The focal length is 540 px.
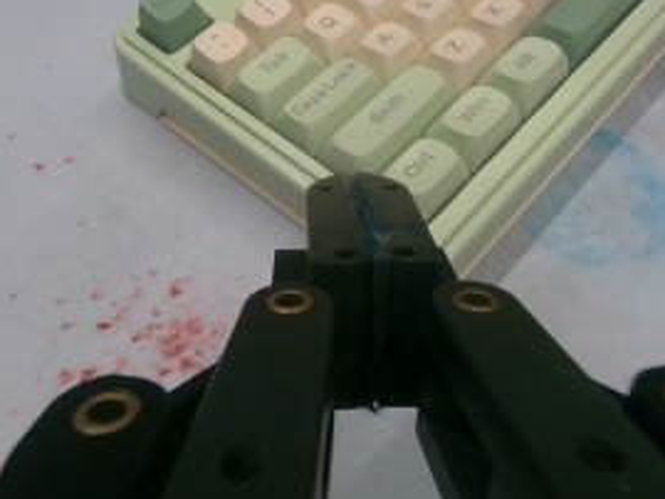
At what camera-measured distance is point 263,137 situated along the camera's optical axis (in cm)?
15.5

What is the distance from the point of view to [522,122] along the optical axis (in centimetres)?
15.2

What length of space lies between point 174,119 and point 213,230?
4.6 centimetres

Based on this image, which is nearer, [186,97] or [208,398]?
[208,398]

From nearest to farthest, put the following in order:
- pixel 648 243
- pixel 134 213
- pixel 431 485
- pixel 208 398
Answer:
1. pixel 208 398
2. pixel 431 485
3. pixel 648 243
4. pixel 134 213

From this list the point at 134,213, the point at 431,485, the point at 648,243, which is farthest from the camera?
the point at 134,213

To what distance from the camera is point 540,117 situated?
0.491ft

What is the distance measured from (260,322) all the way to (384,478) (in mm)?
76

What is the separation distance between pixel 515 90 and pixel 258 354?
0.12m

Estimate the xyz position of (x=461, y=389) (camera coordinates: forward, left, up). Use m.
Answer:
(0.070, -0.017, -0.018)

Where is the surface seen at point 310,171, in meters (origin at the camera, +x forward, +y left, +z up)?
(0.148, 0.006, 0.021)

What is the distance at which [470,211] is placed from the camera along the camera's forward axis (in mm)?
139

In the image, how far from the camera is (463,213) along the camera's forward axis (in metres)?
0.14

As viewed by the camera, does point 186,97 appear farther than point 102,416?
Yes

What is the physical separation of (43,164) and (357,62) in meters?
0.12

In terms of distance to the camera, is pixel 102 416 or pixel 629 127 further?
pixel 629 127

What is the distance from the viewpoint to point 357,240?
0.09m

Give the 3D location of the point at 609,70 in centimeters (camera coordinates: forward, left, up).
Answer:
(15.7, -8.0, 5.2)

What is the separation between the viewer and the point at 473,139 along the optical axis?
141 mm

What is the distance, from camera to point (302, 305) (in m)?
0.08

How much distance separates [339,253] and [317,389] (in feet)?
0.10

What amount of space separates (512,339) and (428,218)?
72 millimetres

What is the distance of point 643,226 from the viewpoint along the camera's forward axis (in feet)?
0.50
